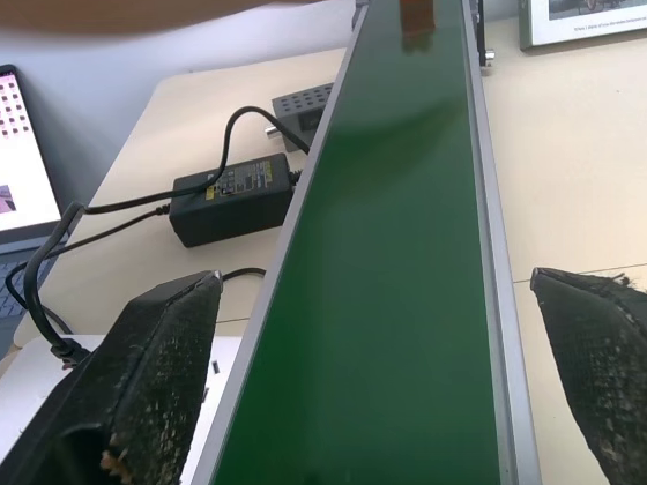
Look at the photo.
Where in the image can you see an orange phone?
I can't spot any orange phone.
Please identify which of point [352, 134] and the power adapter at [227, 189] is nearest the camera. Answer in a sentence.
Between point [352, 134] and the power adapter at [227, 189], the one that comes first in depth is point [352, 134].
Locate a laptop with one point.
[7, 149]
